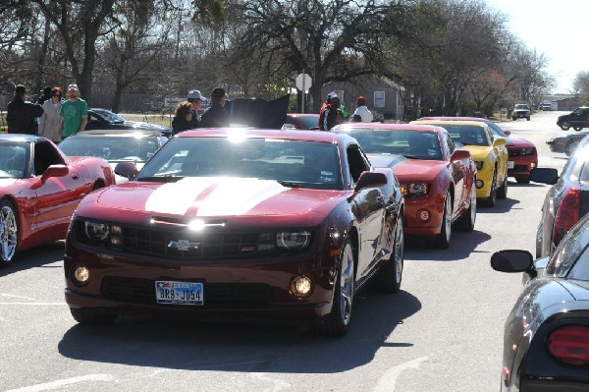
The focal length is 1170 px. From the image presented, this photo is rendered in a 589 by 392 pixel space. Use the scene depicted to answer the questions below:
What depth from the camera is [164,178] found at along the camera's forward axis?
894cm

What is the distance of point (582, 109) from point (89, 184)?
228 ft

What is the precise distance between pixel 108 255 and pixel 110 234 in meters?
0.17

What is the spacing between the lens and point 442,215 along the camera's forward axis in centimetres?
1370

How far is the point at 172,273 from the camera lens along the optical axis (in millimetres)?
7539

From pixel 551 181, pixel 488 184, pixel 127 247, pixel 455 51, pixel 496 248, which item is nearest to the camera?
pixel 127 247

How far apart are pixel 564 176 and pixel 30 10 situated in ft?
110

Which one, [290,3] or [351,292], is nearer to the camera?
[351,292]

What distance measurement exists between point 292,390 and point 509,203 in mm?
14926

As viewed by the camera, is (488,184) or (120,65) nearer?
(488,184)

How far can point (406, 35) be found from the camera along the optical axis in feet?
188

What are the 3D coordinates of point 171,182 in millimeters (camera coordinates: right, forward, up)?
(-916, 8719, 102)

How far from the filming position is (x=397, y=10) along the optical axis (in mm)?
57406

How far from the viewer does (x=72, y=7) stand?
44031 mm

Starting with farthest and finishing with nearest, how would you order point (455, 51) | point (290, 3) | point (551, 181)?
point (455, 51), point (290, 3), point (551, 181)

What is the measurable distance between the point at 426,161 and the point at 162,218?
24.8 ft

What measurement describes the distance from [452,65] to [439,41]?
2495 mm

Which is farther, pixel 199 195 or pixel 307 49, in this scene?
pixel 307 49

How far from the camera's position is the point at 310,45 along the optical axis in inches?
2313

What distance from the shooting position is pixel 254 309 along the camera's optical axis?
7.60 meters

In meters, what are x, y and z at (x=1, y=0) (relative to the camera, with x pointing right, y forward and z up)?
(-9.96, 39.88, 6.64)

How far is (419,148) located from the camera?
15.1 m

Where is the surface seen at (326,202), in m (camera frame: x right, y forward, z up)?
(0.22, 8.11, -0.05)
